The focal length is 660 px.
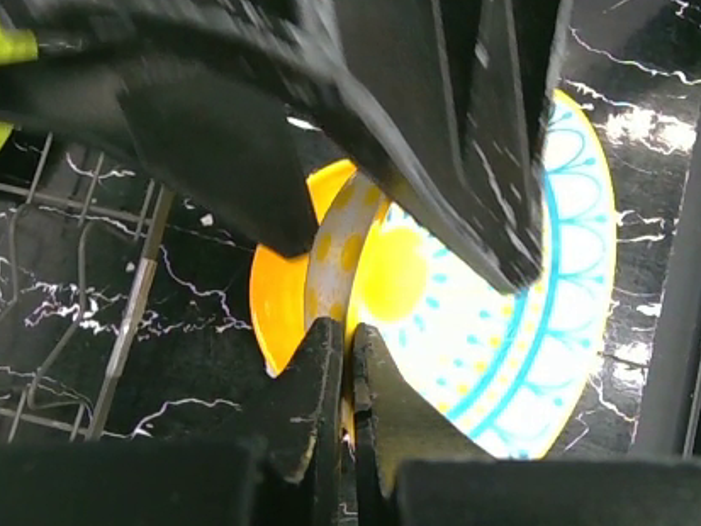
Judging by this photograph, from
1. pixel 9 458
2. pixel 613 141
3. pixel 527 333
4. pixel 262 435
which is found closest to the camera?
pixel 9 458

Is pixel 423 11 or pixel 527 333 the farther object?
pixel 527 333

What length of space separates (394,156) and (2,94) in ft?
0.359

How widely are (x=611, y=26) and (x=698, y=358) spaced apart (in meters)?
0.201

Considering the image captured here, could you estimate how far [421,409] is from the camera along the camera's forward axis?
0.306ft

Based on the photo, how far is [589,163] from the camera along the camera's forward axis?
0.190 m

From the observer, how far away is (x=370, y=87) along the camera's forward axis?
0.113 m

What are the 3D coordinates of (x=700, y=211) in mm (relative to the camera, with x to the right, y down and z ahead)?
(203, -30, 378)

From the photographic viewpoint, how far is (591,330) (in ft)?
0.663

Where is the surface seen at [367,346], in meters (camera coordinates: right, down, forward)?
(0.003, 0.016, 0.127)

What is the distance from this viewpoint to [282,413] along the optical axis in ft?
0.300

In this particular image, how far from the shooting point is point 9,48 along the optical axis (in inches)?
13.12

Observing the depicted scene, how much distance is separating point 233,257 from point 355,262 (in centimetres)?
23.2

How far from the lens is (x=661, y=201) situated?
376 millimetres

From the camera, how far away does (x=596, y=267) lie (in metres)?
0.200

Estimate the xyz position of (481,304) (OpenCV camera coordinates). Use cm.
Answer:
(4.1, 1.3, 20.8)

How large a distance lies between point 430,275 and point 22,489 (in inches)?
6.90

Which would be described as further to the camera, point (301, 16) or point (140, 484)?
point (301, 16)

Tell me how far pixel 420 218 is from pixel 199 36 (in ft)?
0.194

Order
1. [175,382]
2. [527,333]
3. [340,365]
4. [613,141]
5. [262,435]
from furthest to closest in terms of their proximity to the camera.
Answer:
1. [613,141]
2. [175,382]
3. [527,333]
4. [340,365]
5. [262,435]

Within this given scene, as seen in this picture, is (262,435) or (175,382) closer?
(262,435)

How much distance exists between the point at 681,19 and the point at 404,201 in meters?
0.354

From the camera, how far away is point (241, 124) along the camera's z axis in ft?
0.669
